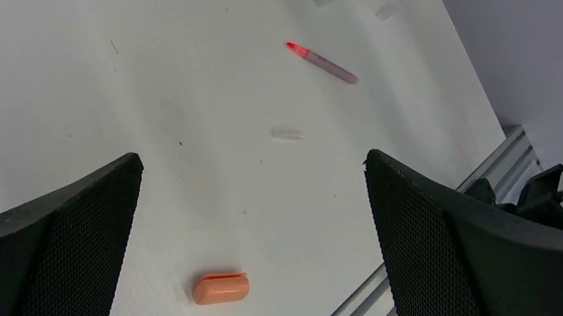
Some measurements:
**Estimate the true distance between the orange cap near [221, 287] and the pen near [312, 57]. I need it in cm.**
26.0 cm

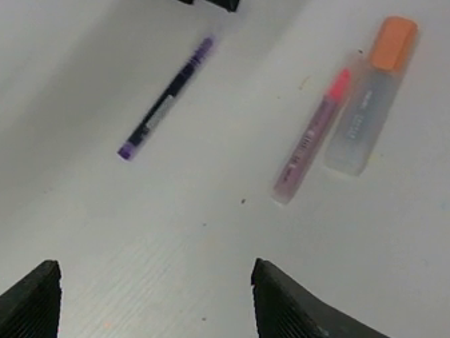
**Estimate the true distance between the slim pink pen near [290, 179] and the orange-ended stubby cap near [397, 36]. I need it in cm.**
12.2 cm

